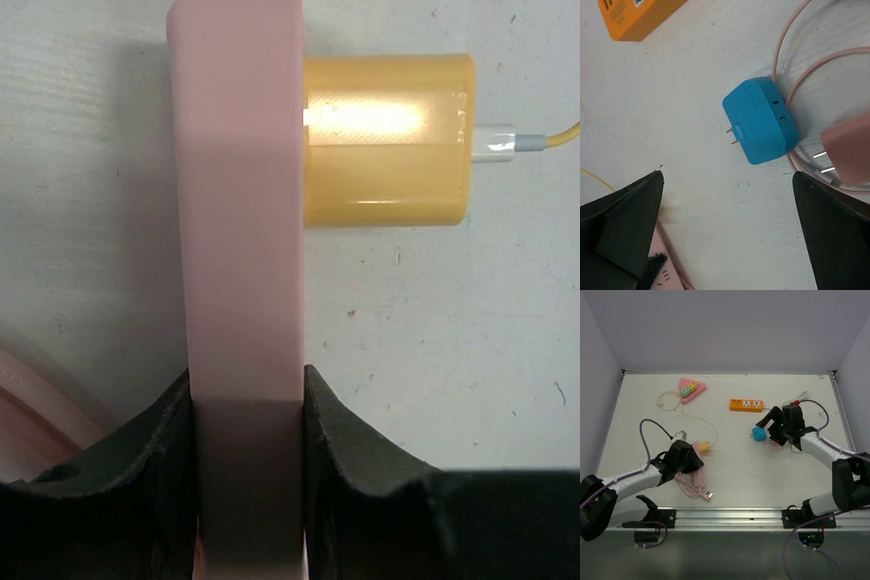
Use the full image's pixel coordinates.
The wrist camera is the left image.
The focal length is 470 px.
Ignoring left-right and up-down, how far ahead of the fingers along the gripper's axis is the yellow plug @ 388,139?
Approximately 2.4cm
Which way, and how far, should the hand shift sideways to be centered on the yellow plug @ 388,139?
Right: 3.5cm
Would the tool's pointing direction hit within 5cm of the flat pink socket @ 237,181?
No
